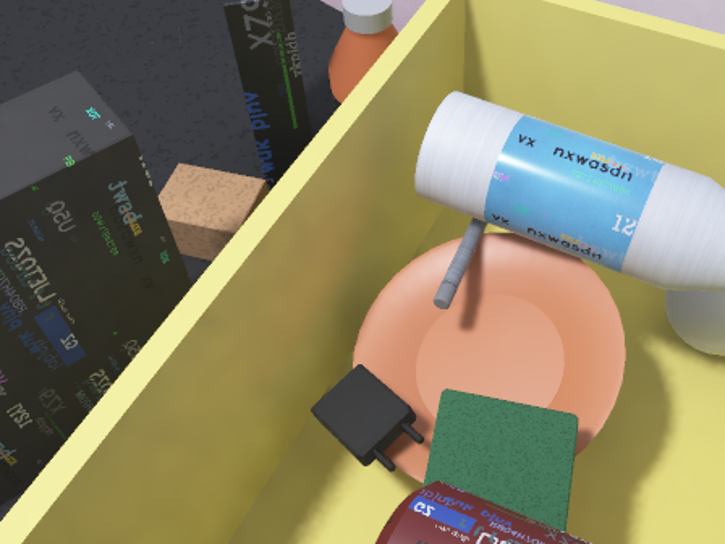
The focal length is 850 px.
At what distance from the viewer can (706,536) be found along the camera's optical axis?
0.45 m

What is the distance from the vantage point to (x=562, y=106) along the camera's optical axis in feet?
1.73

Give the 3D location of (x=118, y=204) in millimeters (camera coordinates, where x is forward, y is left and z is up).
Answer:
(410, 114, 32)

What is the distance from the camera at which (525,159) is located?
0.42 m

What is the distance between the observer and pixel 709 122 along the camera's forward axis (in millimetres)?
479

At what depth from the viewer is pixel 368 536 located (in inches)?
18.35

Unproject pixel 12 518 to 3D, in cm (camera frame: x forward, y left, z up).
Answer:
(31.1, 12.5, -8.8)

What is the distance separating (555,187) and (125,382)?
0.714ft

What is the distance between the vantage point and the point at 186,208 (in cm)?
58.1

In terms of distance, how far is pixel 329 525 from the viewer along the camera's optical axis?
472mm

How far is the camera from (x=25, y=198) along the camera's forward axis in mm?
377

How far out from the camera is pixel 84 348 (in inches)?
18.05

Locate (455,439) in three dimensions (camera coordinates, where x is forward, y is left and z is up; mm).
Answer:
(377, -42, -75)
